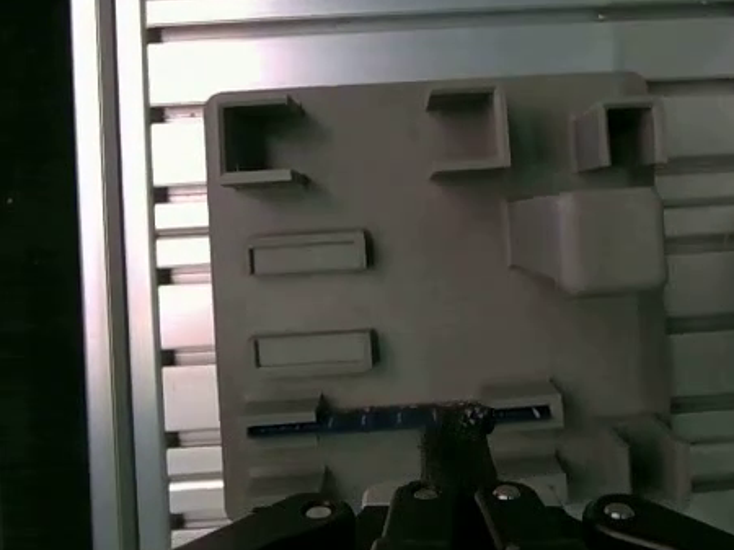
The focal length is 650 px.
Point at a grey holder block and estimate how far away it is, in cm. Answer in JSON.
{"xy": [591, 242], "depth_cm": 17.5}
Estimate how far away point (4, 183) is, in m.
1.104
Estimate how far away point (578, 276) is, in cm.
17.5
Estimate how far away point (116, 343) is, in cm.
31.5
